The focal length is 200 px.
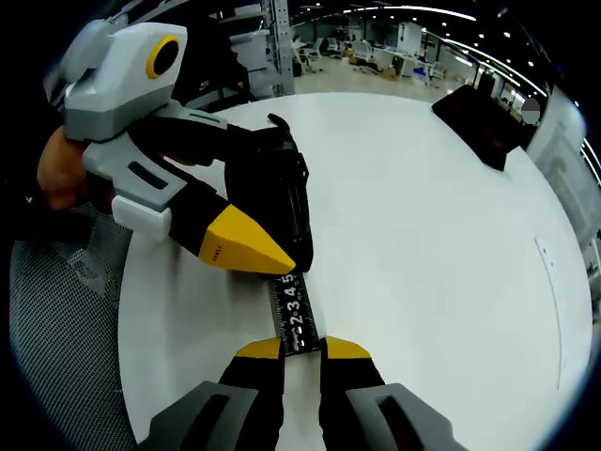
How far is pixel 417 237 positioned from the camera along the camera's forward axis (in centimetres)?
16.4

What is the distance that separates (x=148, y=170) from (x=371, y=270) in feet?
0.557

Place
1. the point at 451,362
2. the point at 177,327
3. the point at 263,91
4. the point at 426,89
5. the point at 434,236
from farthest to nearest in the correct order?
1. the point at 426,89
2. the point at 263,91
3. the point at 434,236
4. the point at 177,327
5. the point at 451,362

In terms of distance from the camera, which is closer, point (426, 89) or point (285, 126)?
point (285, 126)

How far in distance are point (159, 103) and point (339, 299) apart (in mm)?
220

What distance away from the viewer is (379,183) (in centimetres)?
20.1

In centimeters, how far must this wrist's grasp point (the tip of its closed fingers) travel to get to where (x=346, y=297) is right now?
3.8

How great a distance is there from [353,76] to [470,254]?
387.1cm

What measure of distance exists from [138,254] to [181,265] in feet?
0.253

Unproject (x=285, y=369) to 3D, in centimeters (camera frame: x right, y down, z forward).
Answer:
(-1.2, 9.1, 11.7)

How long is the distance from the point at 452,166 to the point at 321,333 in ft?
0.922

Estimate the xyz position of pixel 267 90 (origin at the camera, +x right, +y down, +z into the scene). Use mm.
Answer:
(-191, -793, 835)

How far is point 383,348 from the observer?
0.393ft

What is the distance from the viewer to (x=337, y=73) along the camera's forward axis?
8.804 ft

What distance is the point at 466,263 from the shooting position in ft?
0.475

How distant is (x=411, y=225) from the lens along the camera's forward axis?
0.559 ft

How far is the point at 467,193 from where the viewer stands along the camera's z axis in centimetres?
19.0

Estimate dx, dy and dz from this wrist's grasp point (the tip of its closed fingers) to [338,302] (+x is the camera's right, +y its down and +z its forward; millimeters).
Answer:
(22, -15, 16)

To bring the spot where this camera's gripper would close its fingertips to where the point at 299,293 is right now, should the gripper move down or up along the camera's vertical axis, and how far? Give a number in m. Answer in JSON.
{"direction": "up", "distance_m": 0.025}

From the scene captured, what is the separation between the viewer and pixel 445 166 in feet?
0.708

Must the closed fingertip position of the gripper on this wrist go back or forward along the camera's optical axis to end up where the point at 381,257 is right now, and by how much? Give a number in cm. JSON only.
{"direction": "forward", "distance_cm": 3.1}

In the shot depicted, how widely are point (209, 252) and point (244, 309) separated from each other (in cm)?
6.5

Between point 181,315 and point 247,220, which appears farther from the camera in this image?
point 181,315

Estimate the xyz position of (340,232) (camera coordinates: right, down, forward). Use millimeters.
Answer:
(33, -6, 172)

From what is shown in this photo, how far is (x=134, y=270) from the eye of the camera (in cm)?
16.3

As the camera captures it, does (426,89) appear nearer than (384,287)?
No

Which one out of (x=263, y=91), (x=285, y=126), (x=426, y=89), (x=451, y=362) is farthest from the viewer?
(x=426, y=89)
